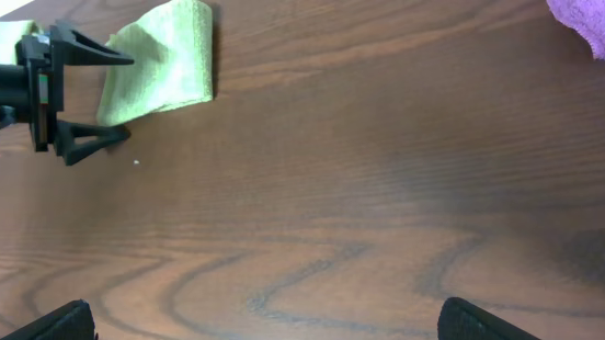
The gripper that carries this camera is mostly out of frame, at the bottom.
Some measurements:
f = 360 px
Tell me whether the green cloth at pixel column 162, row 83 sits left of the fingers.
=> Yes.
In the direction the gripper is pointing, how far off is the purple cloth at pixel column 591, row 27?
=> ~21.4 centimeters.
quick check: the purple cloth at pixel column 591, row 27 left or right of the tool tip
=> Right.
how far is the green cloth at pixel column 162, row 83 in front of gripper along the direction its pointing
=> ~35.5 centimeters.
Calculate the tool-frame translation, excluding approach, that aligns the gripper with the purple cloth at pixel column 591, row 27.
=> Right by 23.8 centimeters; up by 7.6 centimeters.
